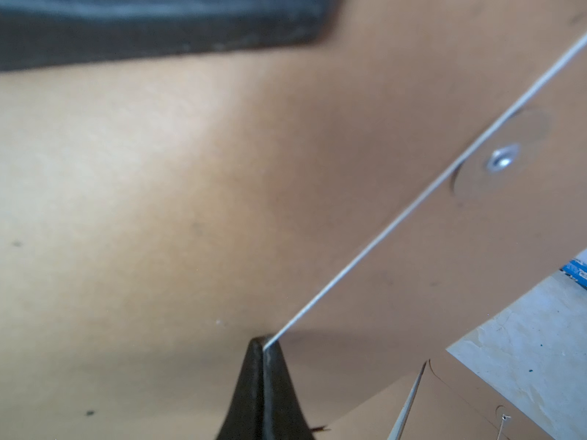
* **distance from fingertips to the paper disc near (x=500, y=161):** 0.09 m.
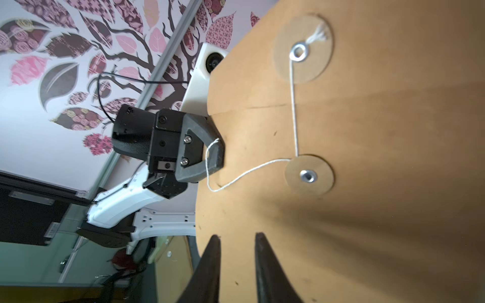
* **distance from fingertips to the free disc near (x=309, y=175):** 0.05 m.
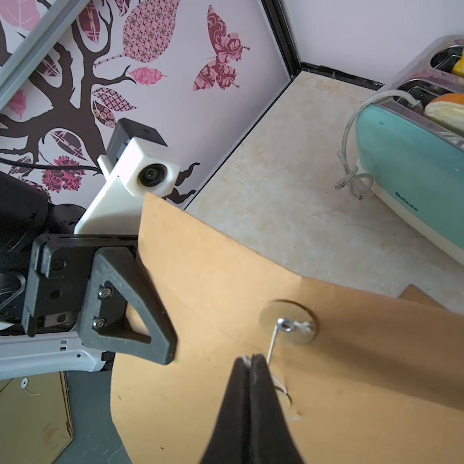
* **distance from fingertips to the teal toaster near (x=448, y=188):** 0.35 m.
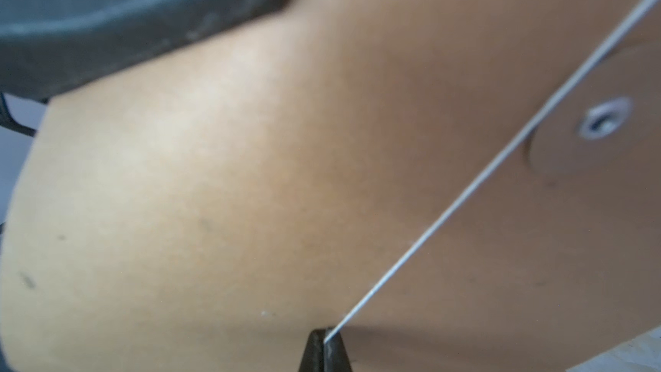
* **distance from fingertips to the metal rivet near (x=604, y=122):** 0.10 m.
